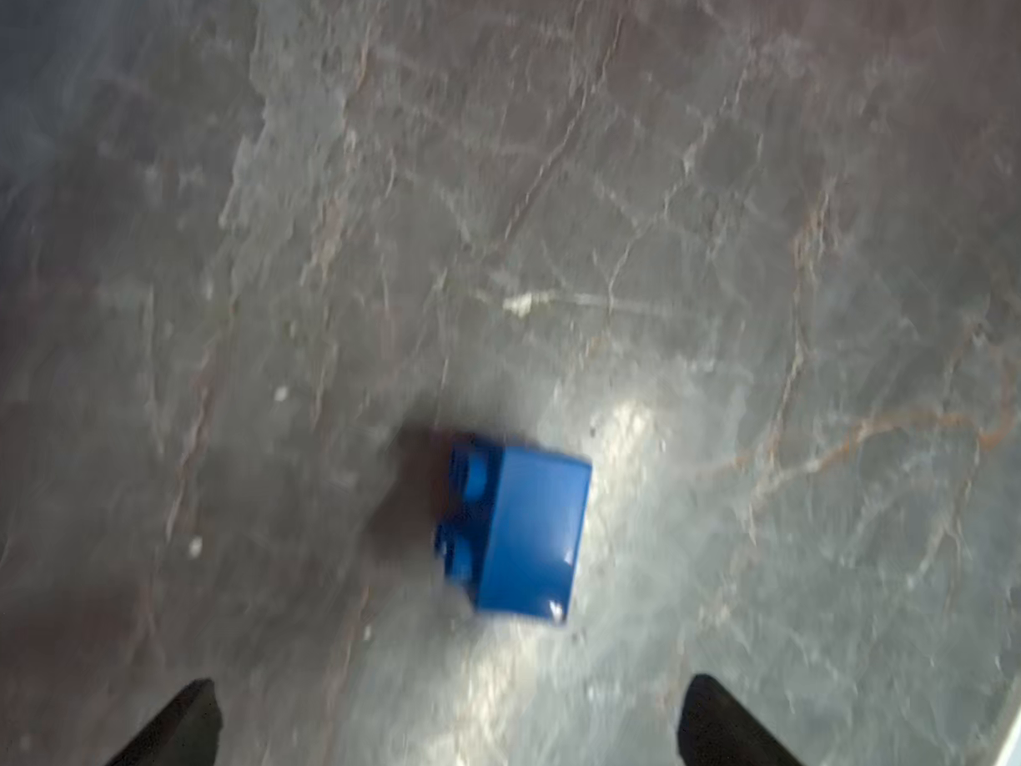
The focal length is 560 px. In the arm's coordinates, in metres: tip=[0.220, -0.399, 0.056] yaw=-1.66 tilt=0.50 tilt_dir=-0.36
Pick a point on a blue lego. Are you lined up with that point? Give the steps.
Blue lego: at (508, 536)
Where the gripper would land: (417, 612)
Gap right in the picture: about 0.015 m
Gap up in the picture: about 0.023 m
Picture right, in the arm's axes = (cos(yaw), sin(yaw)) = (cos(-1.66), sin(-1.66)) = (-0.089, -0.996)
Picture up, in the arm's axes = (-sin(yaw), cos(yaw)) = (0.996, -0.089)
Move = gap right * picture right + gap up * picture up = 0.015 * (-0.089, -0.996) + 0.023 * (0.996, -0.089) = (0.022, -0.017) m
Goal = tip + move = (0.220, -0.399) + (0.022, -0.017) = (0.242, -0.416) m
Distance to move = sqrt(0.022^2 + (-0.017)^2) = 0.028 m
Lined up (within 0.02 m)? 0.028 >= 0.02, so no
